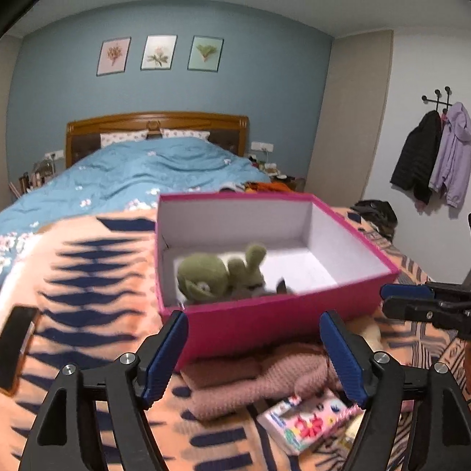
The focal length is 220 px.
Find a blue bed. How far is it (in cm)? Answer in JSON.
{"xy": [137, 174], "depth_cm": 103.0}
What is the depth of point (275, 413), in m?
0.168
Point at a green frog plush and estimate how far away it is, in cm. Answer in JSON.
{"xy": [213, 277], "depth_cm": 26.9}
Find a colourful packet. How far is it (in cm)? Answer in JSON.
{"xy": [304, 420], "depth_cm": 16.2}
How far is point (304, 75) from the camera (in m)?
1.773
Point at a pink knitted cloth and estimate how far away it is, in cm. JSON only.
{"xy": [264, 380], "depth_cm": 18.6}
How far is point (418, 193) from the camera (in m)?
1.214
